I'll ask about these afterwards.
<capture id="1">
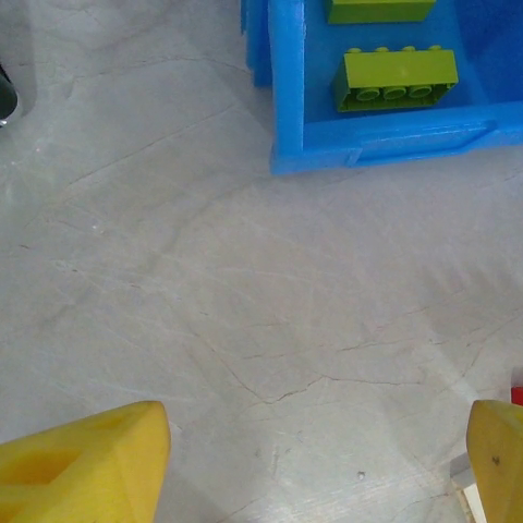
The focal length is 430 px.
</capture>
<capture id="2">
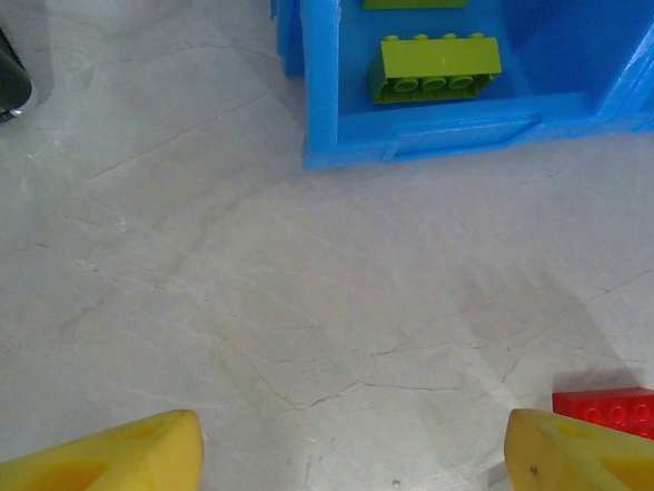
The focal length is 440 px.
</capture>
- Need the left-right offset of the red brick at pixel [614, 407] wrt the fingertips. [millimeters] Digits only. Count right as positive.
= 148
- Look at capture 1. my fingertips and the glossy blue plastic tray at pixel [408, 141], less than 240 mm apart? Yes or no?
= yes
